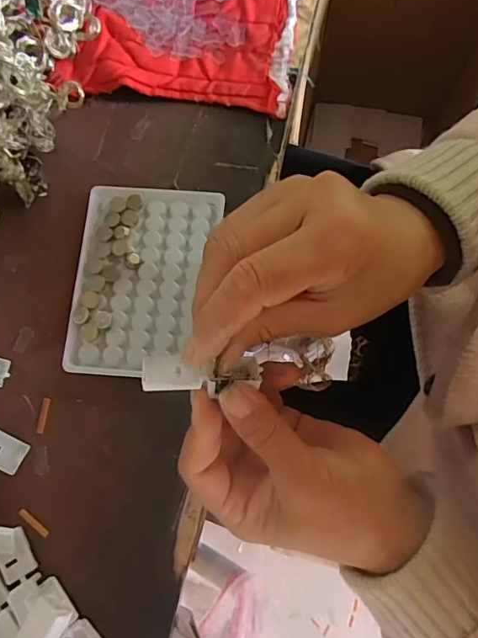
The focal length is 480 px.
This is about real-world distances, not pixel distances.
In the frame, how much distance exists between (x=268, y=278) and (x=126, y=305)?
15.9cm

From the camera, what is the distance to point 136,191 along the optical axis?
328 mm

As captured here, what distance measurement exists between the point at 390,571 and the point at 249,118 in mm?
298

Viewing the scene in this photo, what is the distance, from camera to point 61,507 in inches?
11.50

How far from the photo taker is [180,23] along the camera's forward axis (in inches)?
14.23

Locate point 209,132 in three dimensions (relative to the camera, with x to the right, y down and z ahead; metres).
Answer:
(-0.021, -0.135, 0.345)

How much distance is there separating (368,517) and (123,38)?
36.3 cm

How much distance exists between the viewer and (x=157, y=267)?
12.66 inches

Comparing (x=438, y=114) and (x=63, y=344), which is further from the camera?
(x=438, y=114)

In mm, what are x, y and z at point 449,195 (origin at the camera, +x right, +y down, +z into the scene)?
(103, -60, 235)

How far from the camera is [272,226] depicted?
19.3cm

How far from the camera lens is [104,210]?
1.075ft

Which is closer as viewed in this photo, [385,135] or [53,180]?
[53,180]

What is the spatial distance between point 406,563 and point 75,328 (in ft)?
0.760

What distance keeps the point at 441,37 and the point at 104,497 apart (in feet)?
3.357

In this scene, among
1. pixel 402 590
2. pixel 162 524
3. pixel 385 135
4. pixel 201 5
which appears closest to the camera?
pixel 402 590

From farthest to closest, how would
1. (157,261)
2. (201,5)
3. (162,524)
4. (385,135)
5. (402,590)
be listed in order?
(385,135) → (201,5) → (157,261) → (162,524) → (402,590)

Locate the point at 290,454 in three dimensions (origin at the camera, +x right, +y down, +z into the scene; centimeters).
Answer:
(2.4, 6.2, 22.1)

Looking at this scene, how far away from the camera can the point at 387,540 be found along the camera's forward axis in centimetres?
22.6

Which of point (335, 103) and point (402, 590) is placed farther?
point (335, 103)

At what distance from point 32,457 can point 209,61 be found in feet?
0.997

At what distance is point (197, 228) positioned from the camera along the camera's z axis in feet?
1.068

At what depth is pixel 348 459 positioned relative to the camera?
0.771 ft
